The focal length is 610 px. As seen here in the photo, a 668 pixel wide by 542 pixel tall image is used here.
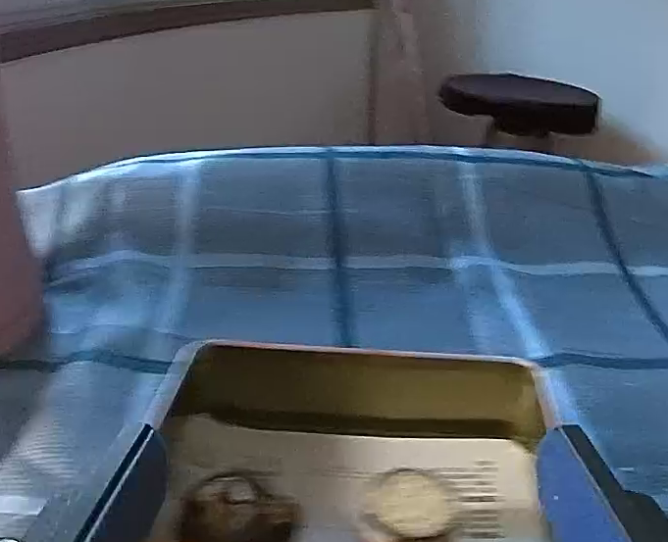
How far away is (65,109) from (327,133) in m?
1.235

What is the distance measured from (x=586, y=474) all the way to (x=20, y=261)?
33.9 centimetres

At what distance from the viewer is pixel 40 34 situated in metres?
1.060

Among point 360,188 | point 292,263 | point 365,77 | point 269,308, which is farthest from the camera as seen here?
point 365,77

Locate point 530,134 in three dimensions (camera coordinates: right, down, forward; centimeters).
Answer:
(72.0, -50.2, 210.2)

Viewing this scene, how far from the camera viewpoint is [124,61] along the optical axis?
1.297 m

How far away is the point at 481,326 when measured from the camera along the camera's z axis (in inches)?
13.69

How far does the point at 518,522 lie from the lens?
0.219 meters

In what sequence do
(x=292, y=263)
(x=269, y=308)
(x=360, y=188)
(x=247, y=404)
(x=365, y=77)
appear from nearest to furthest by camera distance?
(x=247, y=404), (x=269, y=308), (x=292, y=263), (x=360, y=188), (x=365, y=77)

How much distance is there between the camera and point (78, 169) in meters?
1.258

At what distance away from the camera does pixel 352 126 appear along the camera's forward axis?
8.010ft

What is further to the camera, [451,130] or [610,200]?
[451,130]

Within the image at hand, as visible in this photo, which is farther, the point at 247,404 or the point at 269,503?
the point at 247,404

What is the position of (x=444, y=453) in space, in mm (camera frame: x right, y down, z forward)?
(49, 80, 255)

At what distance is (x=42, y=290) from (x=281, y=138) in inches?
66.63

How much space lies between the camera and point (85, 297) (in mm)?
371

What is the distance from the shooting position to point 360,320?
0.359 m

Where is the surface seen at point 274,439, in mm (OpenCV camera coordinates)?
(-27, 76, 263)

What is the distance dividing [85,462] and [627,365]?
0.939 feet

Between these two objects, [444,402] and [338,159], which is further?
[338,159]

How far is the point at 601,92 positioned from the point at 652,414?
96.37 inches

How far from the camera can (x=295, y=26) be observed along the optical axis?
6.283ft

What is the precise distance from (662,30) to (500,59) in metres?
0.745
